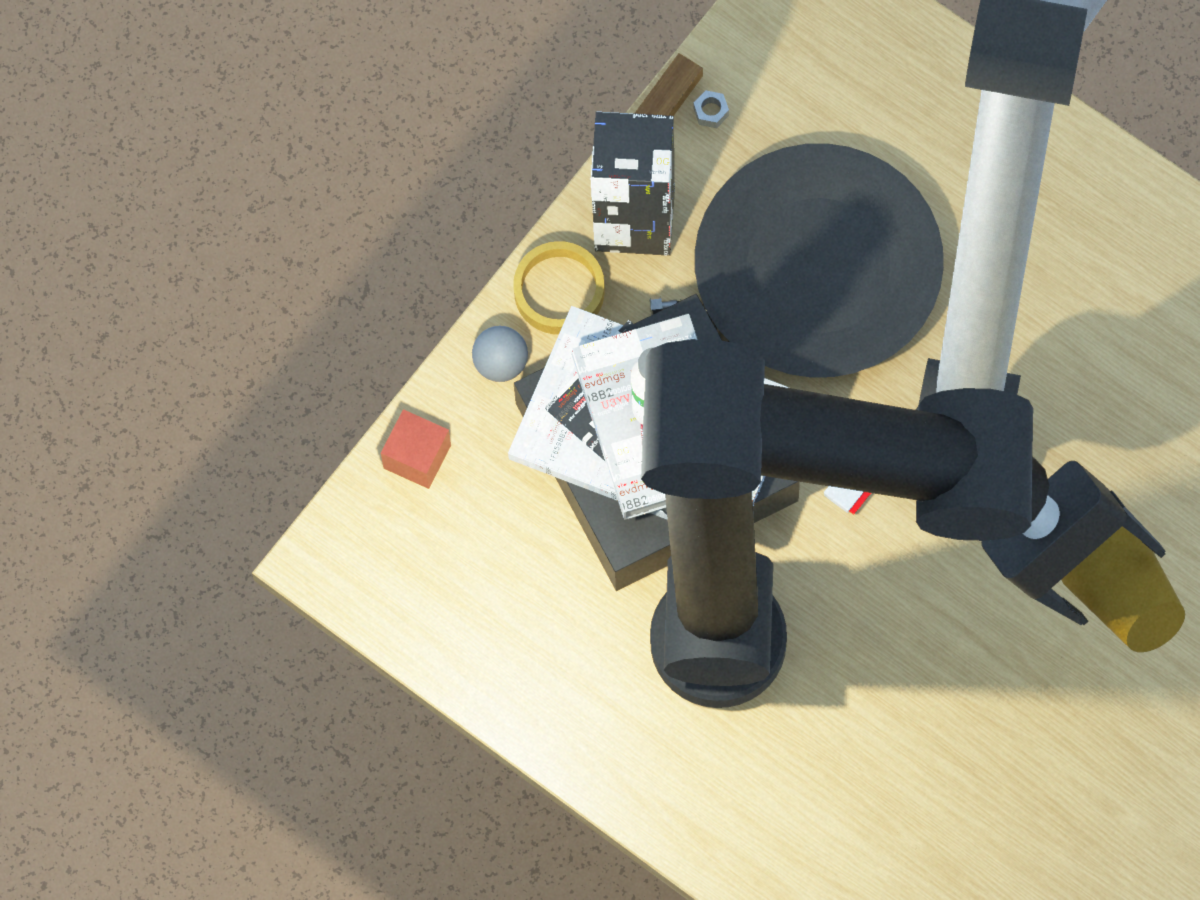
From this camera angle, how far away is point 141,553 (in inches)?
239.85

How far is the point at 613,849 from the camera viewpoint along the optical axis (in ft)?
19.595

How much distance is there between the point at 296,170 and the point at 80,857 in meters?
0.867

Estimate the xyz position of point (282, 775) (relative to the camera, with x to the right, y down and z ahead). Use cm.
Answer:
(-36.3, 37.2, 600.7)

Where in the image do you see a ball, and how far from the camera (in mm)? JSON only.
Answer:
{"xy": [499, 353], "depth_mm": 5258}

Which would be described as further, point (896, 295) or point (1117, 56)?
point (1117, 56)

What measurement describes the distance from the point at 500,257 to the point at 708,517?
1552 millimetres

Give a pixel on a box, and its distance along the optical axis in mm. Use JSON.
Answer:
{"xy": [633, 183], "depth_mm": 5156}

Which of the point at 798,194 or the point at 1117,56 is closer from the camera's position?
the point at 798,194

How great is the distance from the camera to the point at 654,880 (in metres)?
5.960

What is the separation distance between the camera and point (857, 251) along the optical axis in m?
5.339

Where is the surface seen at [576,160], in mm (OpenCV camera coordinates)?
(-28, -343, 6233)

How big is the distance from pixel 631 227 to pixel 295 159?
3.445ft

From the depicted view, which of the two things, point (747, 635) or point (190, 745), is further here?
point (190, 745)

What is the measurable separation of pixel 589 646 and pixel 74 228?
1257 mm

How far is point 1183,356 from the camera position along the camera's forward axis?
530.2 centimetres

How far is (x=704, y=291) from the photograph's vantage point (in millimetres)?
5312

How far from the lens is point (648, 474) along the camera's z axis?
4.522 metres

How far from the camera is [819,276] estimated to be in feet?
17.492
